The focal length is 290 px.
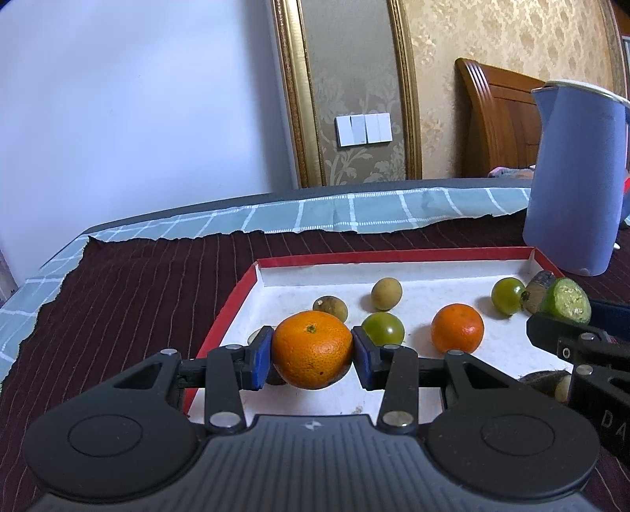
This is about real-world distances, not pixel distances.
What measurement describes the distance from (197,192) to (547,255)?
90.1 centimetres

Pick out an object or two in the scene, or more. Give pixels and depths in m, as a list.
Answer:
- orange (313,349): 0.127 m
- table (118,299): 0.334 m

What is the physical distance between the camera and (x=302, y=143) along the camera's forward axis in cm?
76.6

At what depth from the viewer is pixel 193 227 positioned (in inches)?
20.60

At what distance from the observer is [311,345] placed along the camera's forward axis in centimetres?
12.8

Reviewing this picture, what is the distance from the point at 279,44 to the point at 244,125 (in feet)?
0.879

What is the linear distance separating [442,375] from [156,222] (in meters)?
0.652

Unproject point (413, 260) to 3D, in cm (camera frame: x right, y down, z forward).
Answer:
(10.3, -0.1, 28.7)

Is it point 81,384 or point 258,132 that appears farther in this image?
point 258,132

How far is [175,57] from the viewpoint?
649 mm

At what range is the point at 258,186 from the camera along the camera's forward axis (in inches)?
35.31

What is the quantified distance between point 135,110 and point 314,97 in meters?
0.547

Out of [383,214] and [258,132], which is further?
[258,132]

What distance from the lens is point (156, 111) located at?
0.715 metres

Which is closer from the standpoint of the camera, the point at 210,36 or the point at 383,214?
the point at 383,214

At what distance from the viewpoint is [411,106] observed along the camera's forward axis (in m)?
0.785

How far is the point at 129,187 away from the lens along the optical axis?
0.796m

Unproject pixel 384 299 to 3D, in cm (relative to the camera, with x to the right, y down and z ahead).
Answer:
(6.4, 3.4, 25.4)
